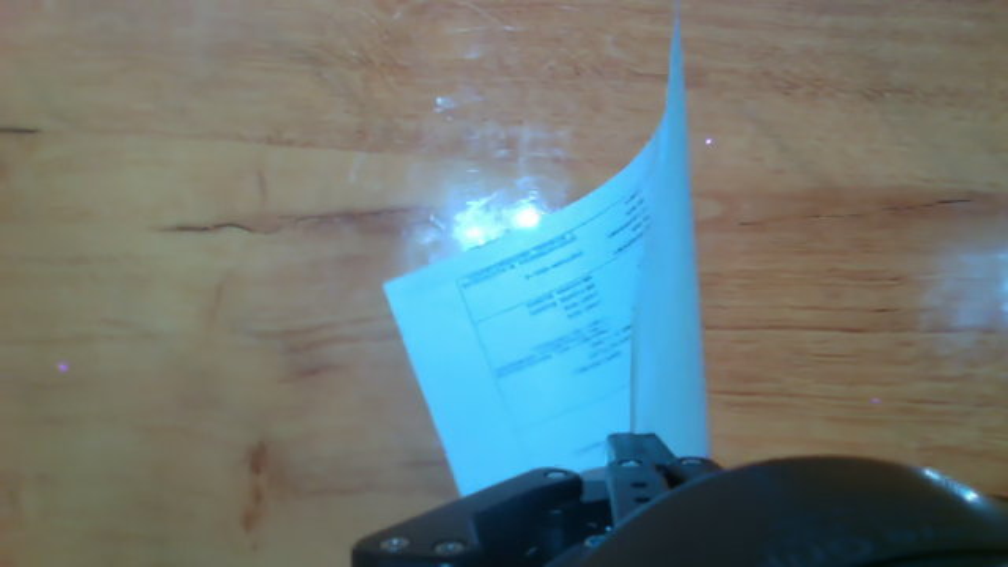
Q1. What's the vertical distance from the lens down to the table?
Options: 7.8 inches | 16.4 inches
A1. 16.4 inches

